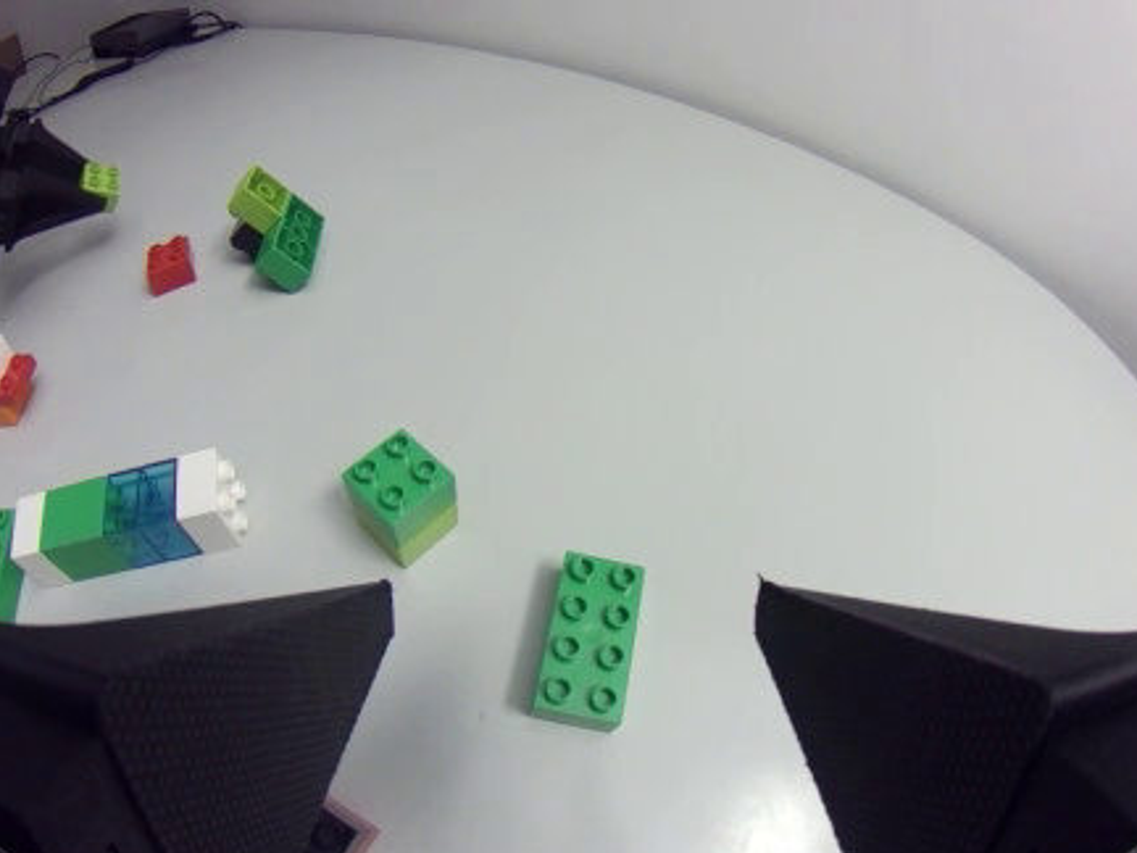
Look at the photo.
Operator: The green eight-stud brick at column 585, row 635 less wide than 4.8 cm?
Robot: yes
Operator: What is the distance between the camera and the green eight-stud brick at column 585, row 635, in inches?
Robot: The range from the camera to the green eight-stud brick at column 585, row 635 is 8.2 in.
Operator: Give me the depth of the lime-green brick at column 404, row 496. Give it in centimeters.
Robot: The lime-green brick at column 404, row 496 is at a depth of 20.7 cm.
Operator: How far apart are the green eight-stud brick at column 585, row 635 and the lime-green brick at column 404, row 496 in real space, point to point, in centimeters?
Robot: The Euclidean distance from the green eight-stud brick at column 585, row 635 to the lime-green brick at column 404, row 496 measures 8.2 cm.
